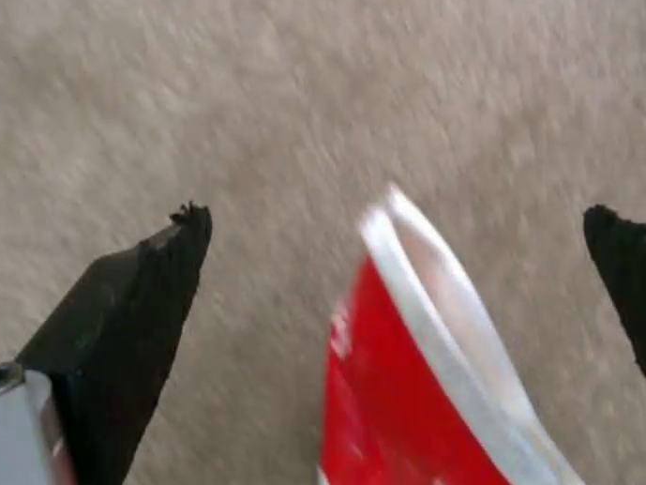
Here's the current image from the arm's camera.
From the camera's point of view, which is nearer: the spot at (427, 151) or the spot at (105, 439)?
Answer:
the spot at (105, 439)
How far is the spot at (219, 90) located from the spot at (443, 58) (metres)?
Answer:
approximately 0.105 meters
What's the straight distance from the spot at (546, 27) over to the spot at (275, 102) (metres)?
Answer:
approximately 0.147 meters
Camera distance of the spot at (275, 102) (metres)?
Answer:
approximately 0.197 meters
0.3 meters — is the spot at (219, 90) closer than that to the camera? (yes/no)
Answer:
yes
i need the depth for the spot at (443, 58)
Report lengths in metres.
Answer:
approximately 0.215 meters
